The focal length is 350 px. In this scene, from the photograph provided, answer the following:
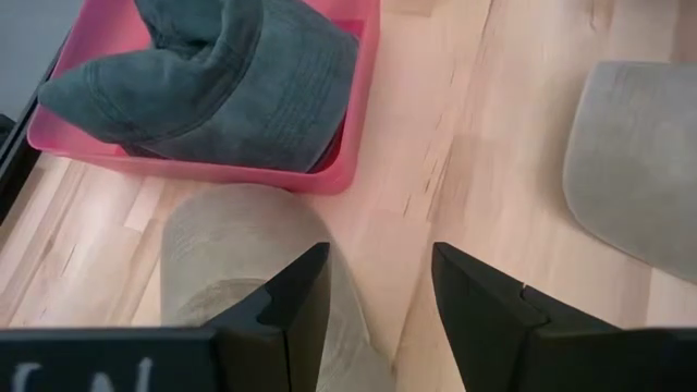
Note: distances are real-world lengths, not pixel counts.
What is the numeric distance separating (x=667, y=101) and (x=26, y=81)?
572 millimetres

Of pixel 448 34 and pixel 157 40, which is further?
pixel 448 34

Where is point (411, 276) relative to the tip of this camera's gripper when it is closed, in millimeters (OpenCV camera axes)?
(33, 36, 145)

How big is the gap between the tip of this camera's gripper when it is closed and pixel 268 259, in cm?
13.4

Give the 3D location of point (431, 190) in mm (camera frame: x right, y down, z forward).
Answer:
(61, -7, 268)

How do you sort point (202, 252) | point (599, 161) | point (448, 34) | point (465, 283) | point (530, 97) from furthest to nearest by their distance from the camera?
point (448, 34) → point (530, 97) → point (202, 252) → point (599, 161) → point (465, 283)

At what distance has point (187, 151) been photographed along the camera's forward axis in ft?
0.88

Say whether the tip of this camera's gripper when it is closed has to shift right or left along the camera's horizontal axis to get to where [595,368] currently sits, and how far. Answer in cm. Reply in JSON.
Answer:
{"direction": "right", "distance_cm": 2.1}

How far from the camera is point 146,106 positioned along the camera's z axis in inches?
9.55

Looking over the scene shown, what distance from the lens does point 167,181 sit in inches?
12.46

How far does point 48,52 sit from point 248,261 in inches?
14.77

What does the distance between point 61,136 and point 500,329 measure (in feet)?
1.12

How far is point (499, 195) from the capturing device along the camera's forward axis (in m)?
0.26

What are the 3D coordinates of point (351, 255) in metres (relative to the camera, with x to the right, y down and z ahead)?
(0.000, 0.042, 0.267)

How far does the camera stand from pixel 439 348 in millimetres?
238

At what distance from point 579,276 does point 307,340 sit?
0.747 ft

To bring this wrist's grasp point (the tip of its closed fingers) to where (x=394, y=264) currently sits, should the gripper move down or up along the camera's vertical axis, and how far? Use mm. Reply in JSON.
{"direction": "down", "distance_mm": 28}

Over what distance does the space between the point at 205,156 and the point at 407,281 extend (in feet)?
0.59

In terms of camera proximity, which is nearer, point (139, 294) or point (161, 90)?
point (161, 90)

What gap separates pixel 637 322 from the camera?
22.1cm

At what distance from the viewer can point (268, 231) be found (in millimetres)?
240

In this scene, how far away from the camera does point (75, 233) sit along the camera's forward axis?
320 mm

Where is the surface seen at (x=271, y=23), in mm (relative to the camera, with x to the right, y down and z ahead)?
(-50, -110, 219)

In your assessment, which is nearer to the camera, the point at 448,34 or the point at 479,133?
the point at 479,133

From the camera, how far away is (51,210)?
0.33 metres

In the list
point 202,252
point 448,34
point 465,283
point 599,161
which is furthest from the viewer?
point 448,34

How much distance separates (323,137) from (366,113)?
5.4cm
